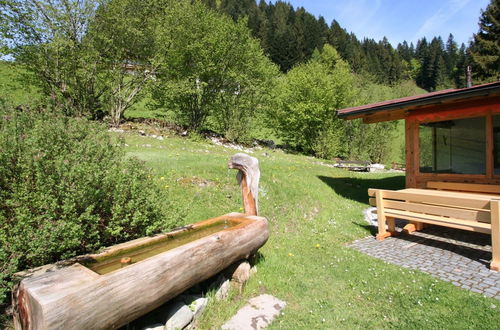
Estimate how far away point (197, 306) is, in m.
3.199
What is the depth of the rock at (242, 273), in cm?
370.7
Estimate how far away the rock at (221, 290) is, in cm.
356.4
